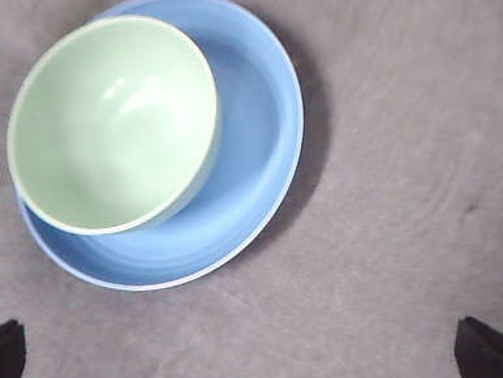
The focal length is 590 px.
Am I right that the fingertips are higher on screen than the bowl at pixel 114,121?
No.

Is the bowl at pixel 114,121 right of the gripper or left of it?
Left for the bowl at pixel 114,121.

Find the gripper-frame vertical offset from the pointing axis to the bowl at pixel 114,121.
It's 2.7cm down.

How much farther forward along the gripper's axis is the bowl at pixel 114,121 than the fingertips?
Around 29.6cm to go.

